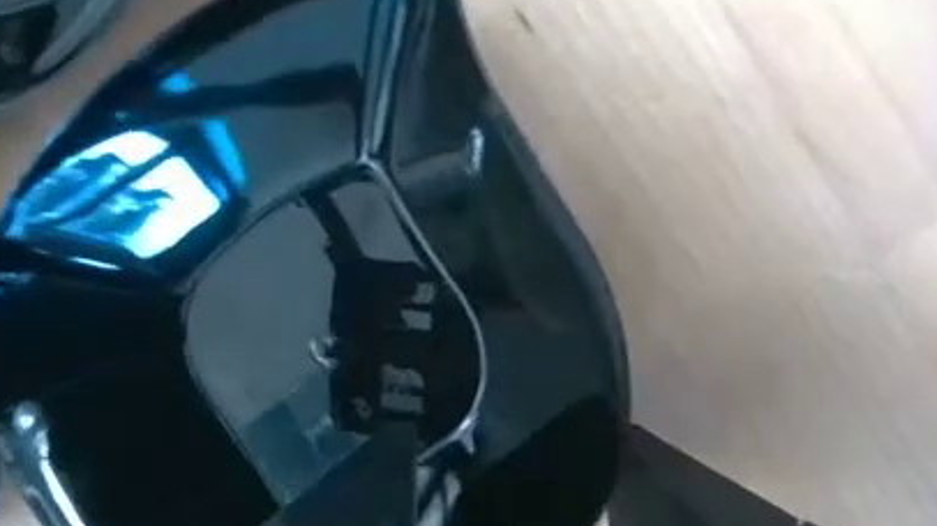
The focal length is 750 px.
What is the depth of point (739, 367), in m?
0.103
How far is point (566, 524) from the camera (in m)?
0.103
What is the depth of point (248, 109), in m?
0.096
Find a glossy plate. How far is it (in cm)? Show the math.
Pixel: (291, 273)
Endpoints: (20, 478), (565, 209)
Apparent span = √((565 - 20)² + (478 - 209)²) = 608 px
True span ≈ 8.6 cm
Distance = focal length × true span / apparent span = 750 × 8.6 / 608 = 10.6 cm
